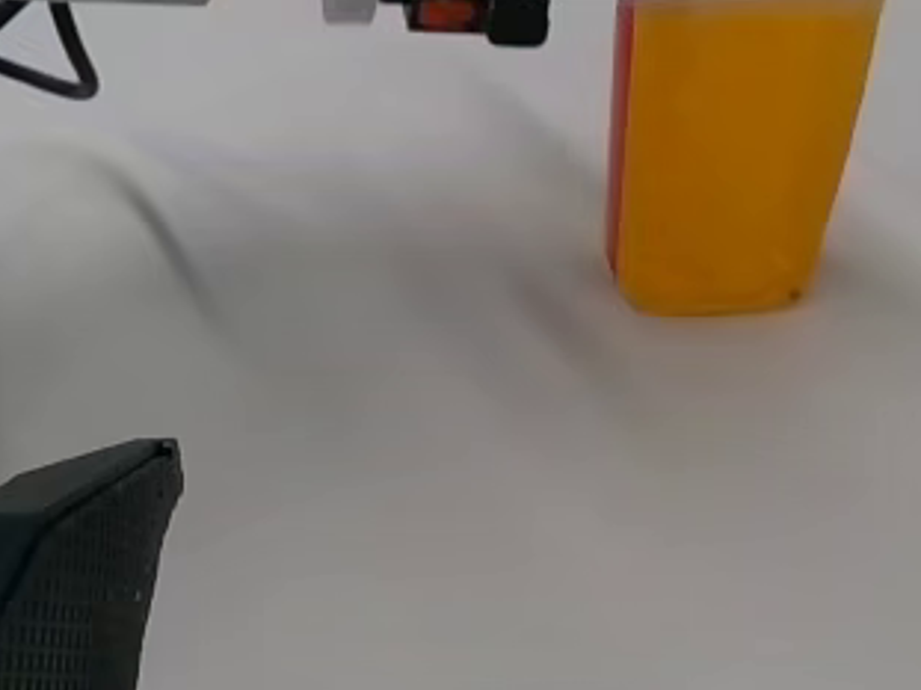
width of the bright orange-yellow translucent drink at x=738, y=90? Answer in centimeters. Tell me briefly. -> The physical width of the bright orange-yellow translucent drink at x=738, y=90 comes out to 5.9cm.
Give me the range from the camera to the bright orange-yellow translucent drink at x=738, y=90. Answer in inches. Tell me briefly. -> Along the camera's viewing axis, the bright orange-yellow translucent drink at x=738, y=90 is 10.8in out.
